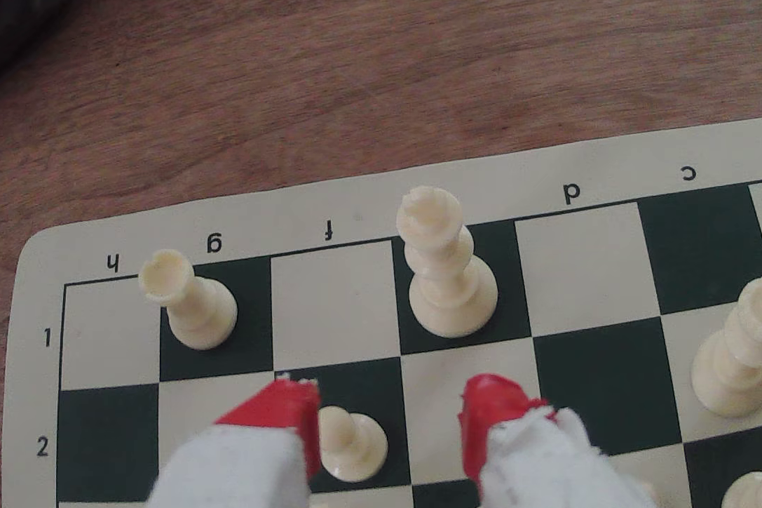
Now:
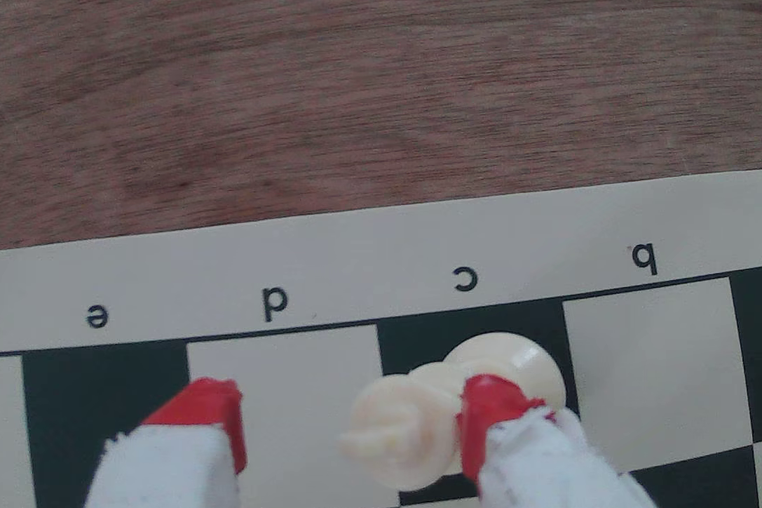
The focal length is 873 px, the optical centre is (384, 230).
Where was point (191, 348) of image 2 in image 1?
[518, 225]
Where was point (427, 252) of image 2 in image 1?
[662, 159]
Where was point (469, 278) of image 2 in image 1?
[690, 173]
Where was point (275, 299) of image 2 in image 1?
[572, 191]
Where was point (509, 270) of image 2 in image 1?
[713, 167]
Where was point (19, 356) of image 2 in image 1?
[389, 241]
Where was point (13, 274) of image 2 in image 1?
[384, 188]
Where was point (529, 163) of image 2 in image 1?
[719, 108]
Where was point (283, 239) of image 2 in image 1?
[573, 156]
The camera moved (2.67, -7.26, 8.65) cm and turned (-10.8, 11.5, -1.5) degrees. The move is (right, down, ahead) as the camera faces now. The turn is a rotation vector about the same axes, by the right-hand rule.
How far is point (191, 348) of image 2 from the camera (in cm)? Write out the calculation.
In image 1: (518, 225)
Lens distortion: small
With the camera's turn undone = (518, 225) rotated by (10.8, -11.5, 1.5) degrees = (344, 60)
Disparity in y = 60 − 348 = -288 px
Pixels from centre = 60 − 230 = -170 px
Depth = (focal length × move down − pixels from centre × move ahead) / disparity = (873 × (-7.26) − (-170) × 8.65) / (-288) = (-6337.98 − (-1470.5)) / (-288) = -4867.48 / (-288) = 16.9 cm
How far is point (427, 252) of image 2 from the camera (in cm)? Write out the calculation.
In image 1: (662, 159)
Lens distortion: too large to triangulate
Estimated depth ≈ 17.0 cm
